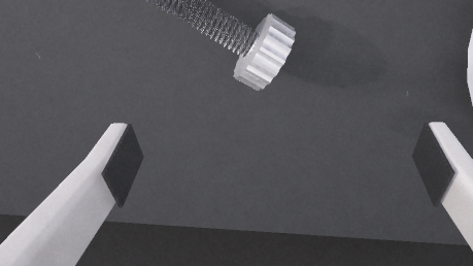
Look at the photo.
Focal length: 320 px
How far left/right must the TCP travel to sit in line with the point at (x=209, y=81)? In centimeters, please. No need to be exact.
4 cm to the left.
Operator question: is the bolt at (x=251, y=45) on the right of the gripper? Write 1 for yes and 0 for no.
0
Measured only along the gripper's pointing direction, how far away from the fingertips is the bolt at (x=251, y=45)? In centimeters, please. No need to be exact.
5 cm.
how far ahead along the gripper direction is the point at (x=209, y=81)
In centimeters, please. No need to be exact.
8 cm.
